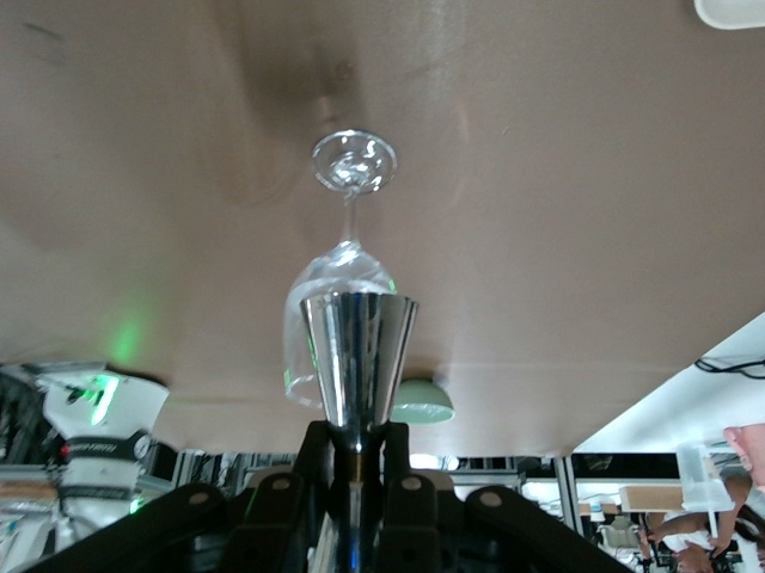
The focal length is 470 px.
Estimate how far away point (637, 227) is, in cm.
45.0
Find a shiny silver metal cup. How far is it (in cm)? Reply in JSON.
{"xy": [360, 331], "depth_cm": 14.4}
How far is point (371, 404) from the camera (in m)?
0.144
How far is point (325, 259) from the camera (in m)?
0.317
